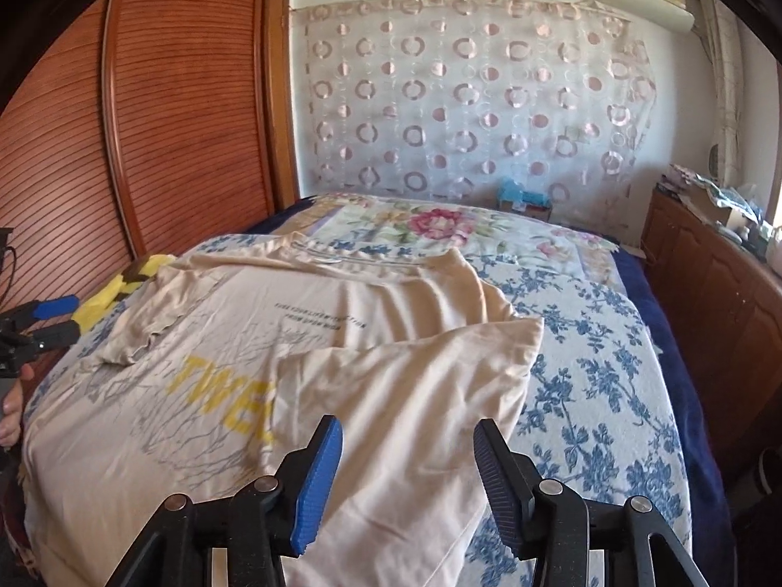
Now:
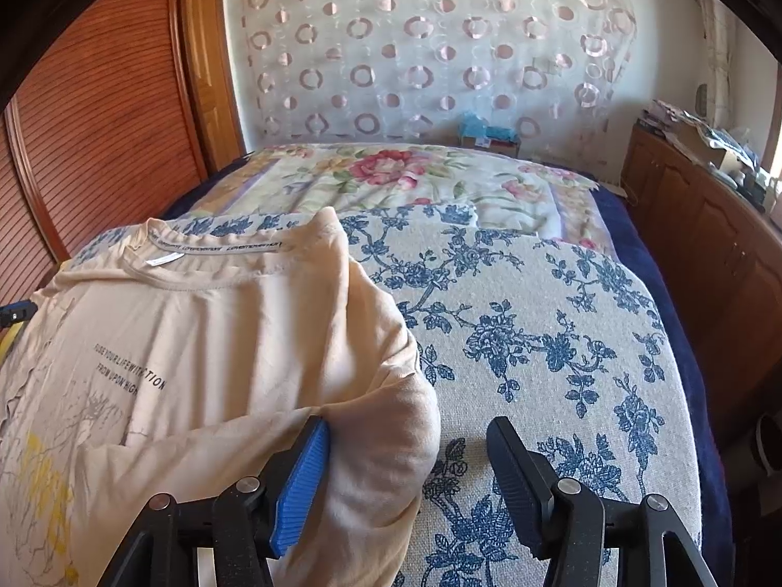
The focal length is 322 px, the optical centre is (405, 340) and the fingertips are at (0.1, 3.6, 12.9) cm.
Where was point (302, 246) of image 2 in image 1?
[442, 266]
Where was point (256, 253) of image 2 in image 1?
[406, 267]
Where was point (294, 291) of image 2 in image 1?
[447, 288]
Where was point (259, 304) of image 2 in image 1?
[427, 292]
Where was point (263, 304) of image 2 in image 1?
[430, 292]
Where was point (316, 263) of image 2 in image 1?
[455, 276]
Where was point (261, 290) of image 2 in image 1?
[429, 286]
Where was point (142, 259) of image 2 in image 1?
[304, 256]
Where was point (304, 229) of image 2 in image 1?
[439, 258]
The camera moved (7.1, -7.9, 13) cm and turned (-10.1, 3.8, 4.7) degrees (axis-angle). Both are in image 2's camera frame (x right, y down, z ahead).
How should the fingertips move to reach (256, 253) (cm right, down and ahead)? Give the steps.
Match in image 1: (406, 267)
Lens distortion: too large to triangulate
Depth by eye ≈ 19.5 cm
Right of the camera ≈ -10.1 cm
Down from the camera ≈ -5.9 cm
From the fingertips = (right, down, depth) - fingertips = (-10.1, -5.9, 19.5) - (0.1, 3.6, 12.9) = (-10.2, -9.5, 6.6) cm
Would the fingertips close on that exact spot? no
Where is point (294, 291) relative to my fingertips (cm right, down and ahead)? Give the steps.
Match in image 1: (447, 288)
Lens distortion: small
Corrected for the turn = (447, 288) rotated by (10.1, -3.8, -4.7) degrees = (420, 225)
Parallax in x = 420 - 294 = 126 px
Pixels from centre = 420 - 405 = 15 px
Depth = (focal length × move right - pixels from centre × move ahead) / parallax = (322 × 7.1 - 15 × 13) / 126 = (2286.2 - 195) / 126 = 2091.2 / 126 = 16.6 cm
Right of the camera ≈ -6.1 cm
Down from the camera ≈ -2.7 cm
From the fingertips = (right, down, depth) - fingertips = (-6.1, -2.7, 16.6) - (0.1, 3.6, 12.9) = (-6.2, -6.3, 3.7) cm
Would the fingertips close on that exact spot? no
